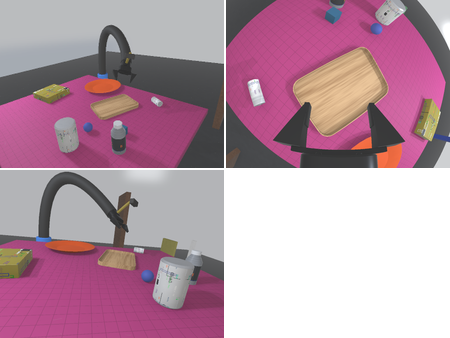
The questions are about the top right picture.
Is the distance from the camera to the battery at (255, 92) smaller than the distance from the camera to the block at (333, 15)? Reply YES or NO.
YES
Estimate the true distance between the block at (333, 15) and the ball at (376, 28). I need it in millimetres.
141 millimetres
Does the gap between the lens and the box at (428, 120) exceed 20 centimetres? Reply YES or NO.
YES
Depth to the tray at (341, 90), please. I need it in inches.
10.6 inches
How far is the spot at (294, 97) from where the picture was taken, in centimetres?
24.2 centimetres
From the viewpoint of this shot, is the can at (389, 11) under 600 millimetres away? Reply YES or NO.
YES
